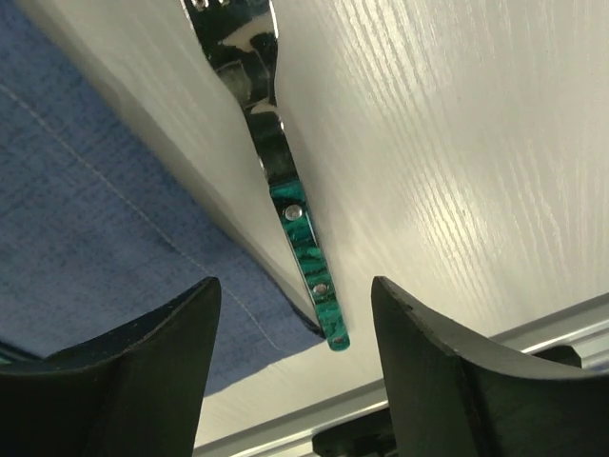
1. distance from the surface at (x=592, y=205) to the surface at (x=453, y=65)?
~10.6 cm.
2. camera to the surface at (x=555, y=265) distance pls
~19.4 cm.
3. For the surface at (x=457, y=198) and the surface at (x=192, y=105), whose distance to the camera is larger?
The surface at (x=457, y=198).
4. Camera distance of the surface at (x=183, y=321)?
~10.2 cm.
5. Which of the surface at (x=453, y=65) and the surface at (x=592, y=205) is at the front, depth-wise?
The surface at (x=453, y=65).
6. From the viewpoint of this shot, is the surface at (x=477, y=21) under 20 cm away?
Yes.
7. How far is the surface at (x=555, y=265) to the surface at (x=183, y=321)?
~18.9 cm.
